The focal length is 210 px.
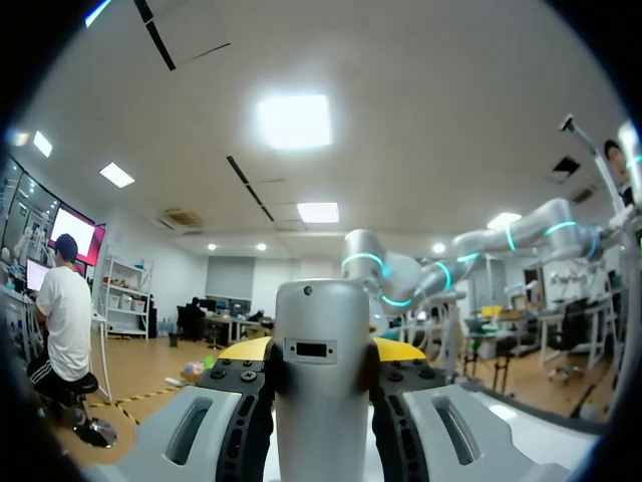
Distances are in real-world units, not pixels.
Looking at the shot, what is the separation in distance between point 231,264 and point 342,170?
14.023 ft

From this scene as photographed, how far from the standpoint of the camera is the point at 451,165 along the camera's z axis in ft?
6.788

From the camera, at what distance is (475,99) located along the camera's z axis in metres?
1.150

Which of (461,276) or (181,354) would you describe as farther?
(181,354)

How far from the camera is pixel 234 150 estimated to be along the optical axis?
1984mm

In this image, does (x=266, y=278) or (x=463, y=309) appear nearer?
(x=463, y=309)

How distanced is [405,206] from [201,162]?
9.676ft

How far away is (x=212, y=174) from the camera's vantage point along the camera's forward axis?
92.48 inches

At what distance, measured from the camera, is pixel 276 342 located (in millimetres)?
92

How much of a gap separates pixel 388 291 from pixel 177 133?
2.425 m

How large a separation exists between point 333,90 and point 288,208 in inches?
83.99

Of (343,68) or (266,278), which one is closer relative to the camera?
(343,68)

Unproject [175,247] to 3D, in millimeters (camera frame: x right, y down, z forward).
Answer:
(-3840, -31, 4421)

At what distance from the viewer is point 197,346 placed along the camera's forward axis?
3667 millimetres

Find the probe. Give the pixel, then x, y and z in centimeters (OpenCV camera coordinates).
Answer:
(322, 402), at (-0.2, 6.8, 7.6)

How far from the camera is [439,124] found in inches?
60.75

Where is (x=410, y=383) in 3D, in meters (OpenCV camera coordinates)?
(0.031, 0.049, 0.062)

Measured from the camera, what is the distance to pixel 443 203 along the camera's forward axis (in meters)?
2.878
